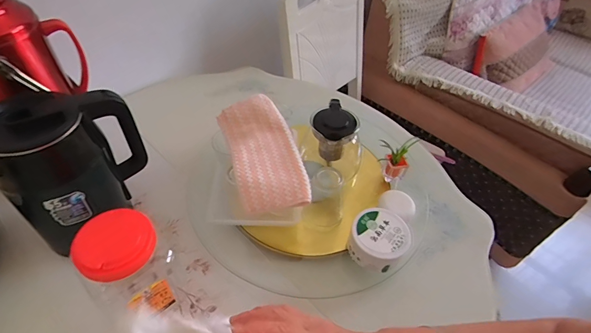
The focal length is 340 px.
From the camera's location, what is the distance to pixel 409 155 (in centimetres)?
76.1

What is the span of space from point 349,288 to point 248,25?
2.712 ft

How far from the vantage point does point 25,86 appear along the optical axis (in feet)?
1.745

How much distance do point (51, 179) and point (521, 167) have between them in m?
1.367

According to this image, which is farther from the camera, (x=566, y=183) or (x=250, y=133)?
(x=566, y=183)

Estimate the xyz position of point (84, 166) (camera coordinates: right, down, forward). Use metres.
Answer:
(-0.314, 0.000, 0.505)

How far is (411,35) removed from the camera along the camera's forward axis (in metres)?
1.517

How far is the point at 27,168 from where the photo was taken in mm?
448

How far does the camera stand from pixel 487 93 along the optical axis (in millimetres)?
1324

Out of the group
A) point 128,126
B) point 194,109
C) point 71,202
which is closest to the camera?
point 71,202

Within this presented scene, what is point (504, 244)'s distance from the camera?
135.8 centimetres

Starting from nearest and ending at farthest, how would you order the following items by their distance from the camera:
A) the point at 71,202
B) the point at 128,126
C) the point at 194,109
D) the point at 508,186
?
the point at 71,202
the point at 128,126
the point at 194,109
the point at 508,186

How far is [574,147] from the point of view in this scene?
3.706ft

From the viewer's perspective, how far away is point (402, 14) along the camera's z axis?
1.454 metres

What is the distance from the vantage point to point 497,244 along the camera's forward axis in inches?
54.31

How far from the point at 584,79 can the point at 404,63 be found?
936 mm

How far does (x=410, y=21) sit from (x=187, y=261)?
1.385 m

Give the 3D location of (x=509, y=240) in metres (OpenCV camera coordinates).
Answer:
(0.838, 0.289, 1.329)

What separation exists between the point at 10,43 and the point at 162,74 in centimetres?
58.9

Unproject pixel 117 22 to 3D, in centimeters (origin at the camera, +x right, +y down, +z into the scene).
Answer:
(-53.7, -43.4, 102.5)

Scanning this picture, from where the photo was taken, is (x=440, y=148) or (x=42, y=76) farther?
(x=440, y=148)

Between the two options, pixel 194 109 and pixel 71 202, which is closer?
pixel 71 202

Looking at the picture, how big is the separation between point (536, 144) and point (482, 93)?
0.901 ft
